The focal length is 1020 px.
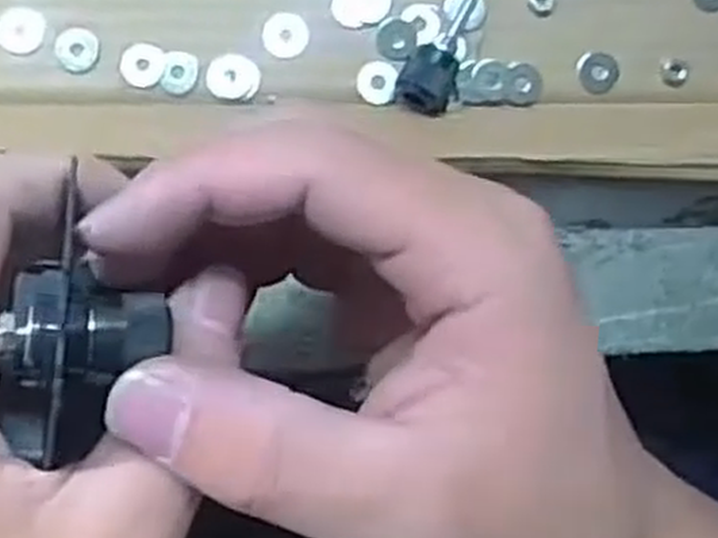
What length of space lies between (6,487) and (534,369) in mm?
101

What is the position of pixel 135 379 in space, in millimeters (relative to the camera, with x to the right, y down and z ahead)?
(-40, 20, 182)

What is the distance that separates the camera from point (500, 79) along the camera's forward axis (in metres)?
0.292

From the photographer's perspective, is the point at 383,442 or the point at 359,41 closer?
the point at 383,442

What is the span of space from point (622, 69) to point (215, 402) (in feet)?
0.571

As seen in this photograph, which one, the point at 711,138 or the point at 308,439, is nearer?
the point at 308,439

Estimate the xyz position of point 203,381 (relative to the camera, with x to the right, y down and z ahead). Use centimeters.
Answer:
(-2.8, 2.0, 18.1)

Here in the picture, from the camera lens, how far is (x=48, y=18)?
28.2 cm

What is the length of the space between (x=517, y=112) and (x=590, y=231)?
0.042 meters

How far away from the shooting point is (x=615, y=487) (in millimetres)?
204

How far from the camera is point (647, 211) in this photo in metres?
0.300

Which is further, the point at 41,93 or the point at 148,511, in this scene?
the point at 41,93

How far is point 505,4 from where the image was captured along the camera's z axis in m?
0.292

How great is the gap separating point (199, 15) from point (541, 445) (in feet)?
0.530

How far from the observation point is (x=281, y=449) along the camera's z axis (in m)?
0.178

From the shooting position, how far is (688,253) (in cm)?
30.1

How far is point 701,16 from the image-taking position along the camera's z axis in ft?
0.977

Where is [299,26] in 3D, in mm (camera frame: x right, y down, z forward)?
(-17, -69, 287)

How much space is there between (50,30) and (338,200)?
137 mm

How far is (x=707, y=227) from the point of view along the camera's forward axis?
30.1 cm
